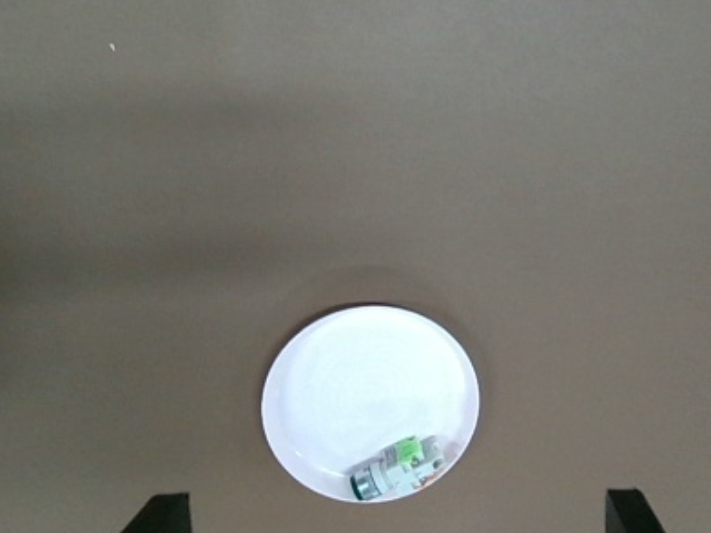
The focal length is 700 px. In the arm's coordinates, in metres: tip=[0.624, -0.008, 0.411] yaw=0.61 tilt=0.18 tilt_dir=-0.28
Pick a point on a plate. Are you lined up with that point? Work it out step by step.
Plate: pixel (374, 374)
Spot straight below the gripper: (366, 194)
Error right in the picture ≈ 0.000 m
Error up in the picture ≈ -0.156 m
Picture right, in the arm's axes = (cos(yaw), sin(yaw)) = (cos(0.61), sin(0.61)) = (0.820, 0.573)
Picture up, in the arm's axes = (-sin(yaw), cos(yaw)) = (-0.573, 0.820)
Move = error right × picture right + error up × picture up = 0.000 × (0.820, 0.573) + (-0.156) × (-0.573, 0.820) = (0.089, -0.128) m
New position = tip + move = (0.624, -0.008) + (0.089, -0.128) = (0.713, -0.136) m
Distance to move = √(0.089² + (-0.128)²) = 0.156 m
Lined up (within 0.02 m)? 0.156 ≥ 0.02, so no
